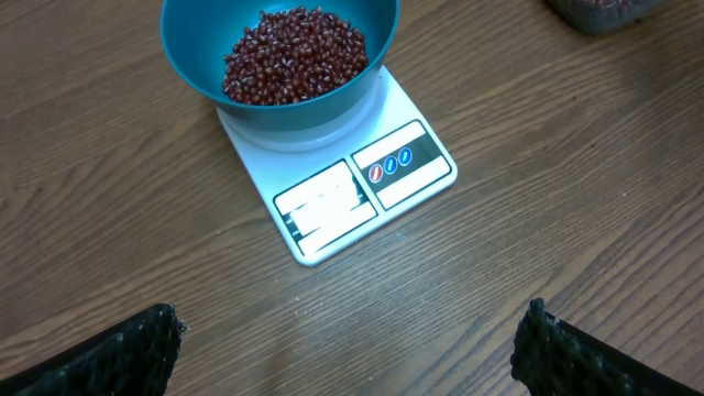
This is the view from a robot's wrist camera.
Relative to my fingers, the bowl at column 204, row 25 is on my left.
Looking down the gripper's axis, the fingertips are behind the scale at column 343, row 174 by 20.2 cm.
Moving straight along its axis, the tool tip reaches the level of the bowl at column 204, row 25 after 24.2 cm.
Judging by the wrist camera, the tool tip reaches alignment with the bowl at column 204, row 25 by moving up.
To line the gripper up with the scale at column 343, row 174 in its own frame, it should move 0.8 cm to the left and 3.9 cm down.
